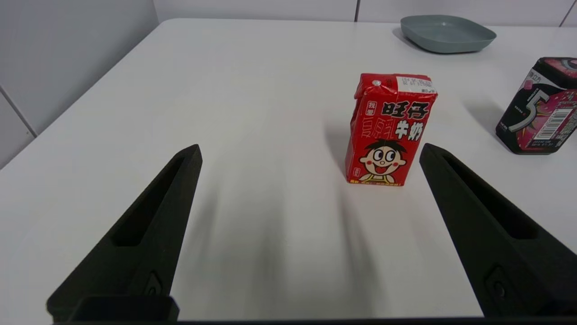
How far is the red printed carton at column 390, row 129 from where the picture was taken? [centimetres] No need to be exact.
It's about 21 centimetres away.

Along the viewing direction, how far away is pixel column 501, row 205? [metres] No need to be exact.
0.08 metres from the camera.

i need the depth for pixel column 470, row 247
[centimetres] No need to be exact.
I'd say 9 centimetres.

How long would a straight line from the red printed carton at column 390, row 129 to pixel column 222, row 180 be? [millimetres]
Best guess: 138 millimetres.

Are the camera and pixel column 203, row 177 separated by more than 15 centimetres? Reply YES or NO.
YES.

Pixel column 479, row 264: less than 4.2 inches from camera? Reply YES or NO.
YES.

